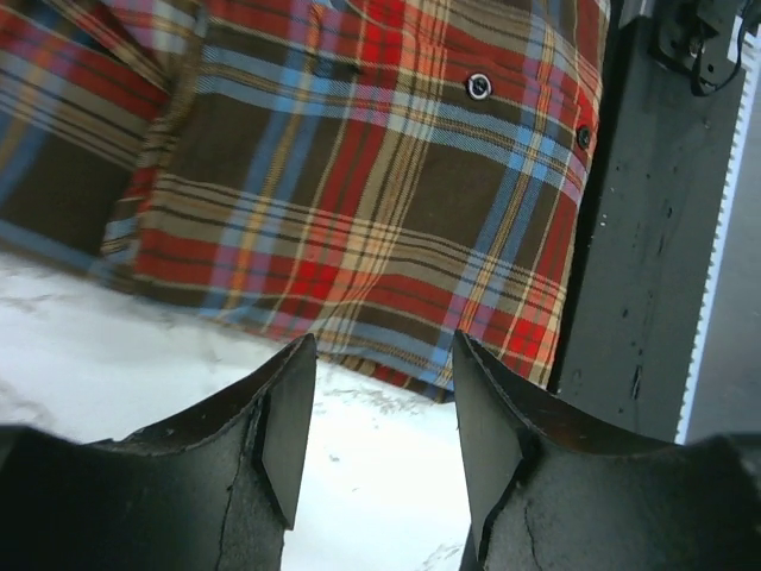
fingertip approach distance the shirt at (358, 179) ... 3.6 in
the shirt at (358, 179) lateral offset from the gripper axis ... Left 0.4 in
